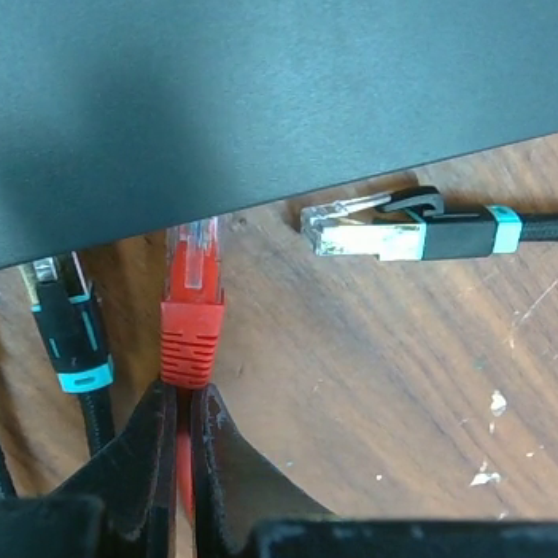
(1) If I want a cropped picture showing the switch near (147, 80) without the loose black plug near (385, 226), should I cut from the left or right side?
Solution: right
(2) Which way should I push the loose black plug near (385, 226) to get it closer to the red plug near (193, 302): right or left, from the camera's view?
Solution: left
(3) With col = int(2 * x / width), which index would the switch near (147, 80) get, column 0 or column 1?
Solution: column 0
